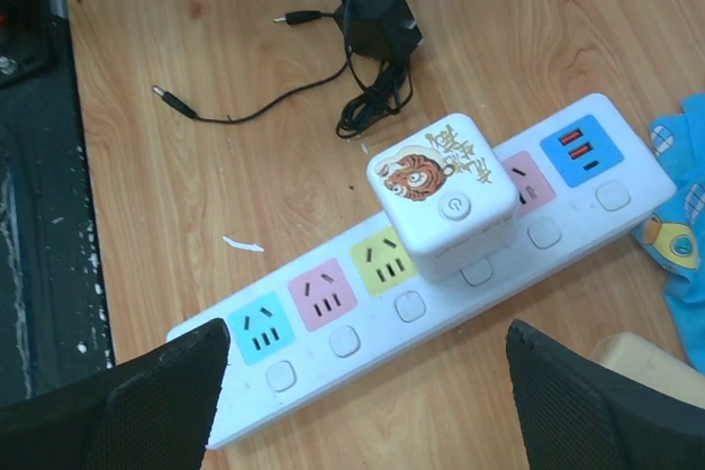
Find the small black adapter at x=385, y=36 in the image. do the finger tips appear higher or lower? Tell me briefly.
In the image, the finger tips appear lower than the small black adapter at x=385, y=36.

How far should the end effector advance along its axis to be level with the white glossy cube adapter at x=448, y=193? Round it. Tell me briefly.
8 centimeters or so.

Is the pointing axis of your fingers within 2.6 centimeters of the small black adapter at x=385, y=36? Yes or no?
Yes

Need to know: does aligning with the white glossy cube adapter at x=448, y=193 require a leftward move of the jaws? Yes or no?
No

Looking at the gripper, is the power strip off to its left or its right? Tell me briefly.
Should be left.

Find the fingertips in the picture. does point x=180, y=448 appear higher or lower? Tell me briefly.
In the picture, point x=180, y=448 appears lower than the fingertips.

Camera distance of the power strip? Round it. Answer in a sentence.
The power strip sits about 28 centimeters away.

